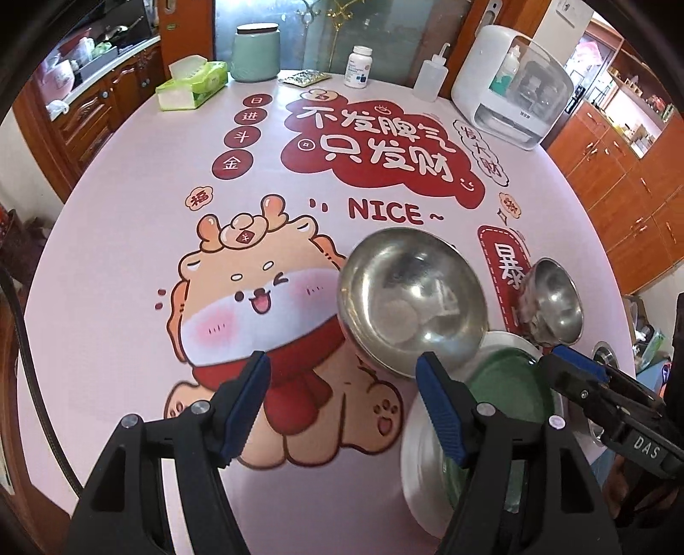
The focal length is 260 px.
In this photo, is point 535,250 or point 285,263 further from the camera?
point 535,250

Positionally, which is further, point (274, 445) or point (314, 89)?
point (314, 89)

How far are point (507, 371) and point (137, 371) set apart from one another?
34.4cm

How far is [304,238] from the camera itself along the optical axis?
265mm

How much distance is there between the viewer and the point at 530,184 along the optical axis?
428 mm

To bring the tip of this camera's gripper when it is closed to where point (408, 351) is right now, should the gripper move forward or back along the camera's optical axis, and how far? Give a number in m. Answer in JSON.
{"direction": "forward", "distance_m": 0.053}

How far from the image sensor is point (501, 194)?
1.231 feet

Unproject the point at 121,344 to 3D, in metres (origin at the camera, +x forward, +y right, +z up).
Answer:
(0.184, -0.211, -0.053)

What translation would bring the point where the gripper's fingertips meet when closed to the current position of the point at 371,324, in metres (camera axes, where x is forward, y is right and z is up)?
(0.048, 0.021, 0.011)

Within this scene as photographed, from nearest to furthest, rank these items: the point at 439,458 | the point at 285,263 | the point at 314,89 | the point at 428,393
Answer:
the point at 428,393
the point at 439,458
the point at 285,263
the point at 314,89

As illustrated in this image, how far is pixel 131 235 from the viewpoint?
0.754 feet

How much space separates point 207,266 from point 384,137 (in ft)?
1.10

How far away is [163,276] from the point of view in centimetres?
22.0

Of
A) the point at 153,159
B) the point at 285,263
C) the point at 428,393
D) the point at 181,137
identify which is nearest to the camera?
the point at 428,393

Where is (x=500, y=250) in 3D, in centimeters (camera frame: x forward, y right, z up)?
(31.4, 22.2, 5.5)

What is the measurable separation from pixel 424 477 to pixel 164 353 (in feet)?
0.81

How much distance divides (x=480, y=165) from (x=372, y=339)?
426 mm

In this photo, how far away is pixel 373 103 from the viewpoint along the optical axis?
16.87 inches

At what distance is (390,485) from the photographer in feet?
0.59

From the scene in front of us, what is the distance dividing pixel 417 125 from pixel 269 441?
21.22 inches

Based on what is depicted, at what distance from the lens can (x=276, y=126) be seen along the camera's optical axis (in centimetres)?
34.4

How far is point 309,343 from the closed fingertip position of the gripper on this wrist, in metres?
0.10

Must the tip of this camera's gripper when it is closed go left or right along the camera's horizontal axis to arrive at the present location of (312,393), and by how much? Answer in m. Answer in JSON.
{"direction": "left", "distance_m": 0.023}

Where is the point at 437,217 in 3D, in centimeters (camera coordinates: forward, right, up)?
(31.3, 12.6, 9.2)

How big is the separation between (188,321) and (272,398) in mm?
103

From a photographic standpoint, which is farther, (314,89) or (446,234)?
(314,89)

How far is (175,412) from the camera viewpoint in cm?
17.4
